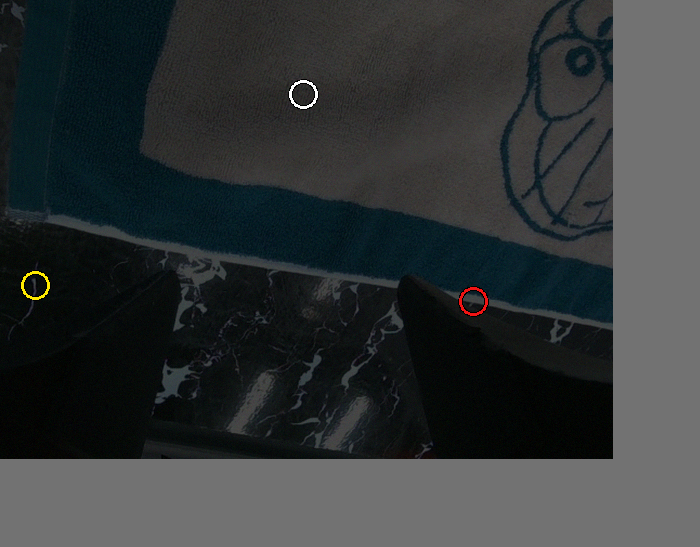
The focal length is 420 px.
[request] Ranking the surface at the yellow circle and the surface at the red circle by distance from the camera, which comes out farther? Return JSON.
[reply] {"estimate": "surface at the red circle"}
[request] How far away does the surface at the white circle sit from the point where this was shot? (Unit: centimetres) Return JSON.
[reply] {"estimate_cm": 21.2}
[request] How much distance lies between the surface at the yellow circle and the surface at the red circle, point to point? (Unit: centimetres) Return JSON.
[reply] {"estimate_cm": 27.9}
